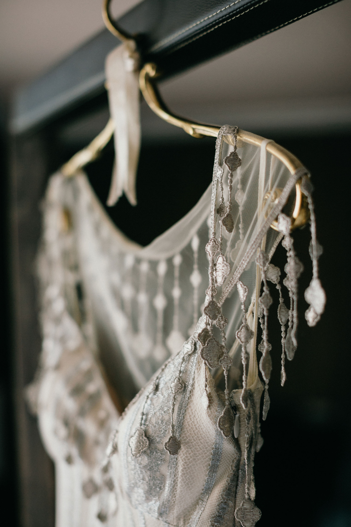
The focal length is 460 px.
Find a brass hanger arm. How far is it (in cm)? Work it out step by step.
Position in the image: (203, 127)
Opposite edges: (139, 85), (298, 167)
Span in pixels = √((298 - 139)² + (167 - 85)²) = 179 px
Physical span ≈ 15.9 cm
Distance = focal length · physical span / span in pixels = 460 · 15.9 / 179 = 40.9 cm
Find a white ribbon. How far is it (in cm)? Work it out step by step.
Position in the image: (124, 120)
Opposite edges: (124, 44), (132, 204)
Span in pixels = √((132 - 124)² + (204 - 44)²) = 160 px
Physical span ≈ 16.2 cm
Distance = focal length · physical span / span in pixels = 460 · 16.2 / 160 = 46.6 cm
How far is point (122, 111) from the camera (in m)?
0.469
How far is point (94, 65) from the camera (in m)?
0.530
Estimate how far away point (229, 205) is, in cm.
36.9
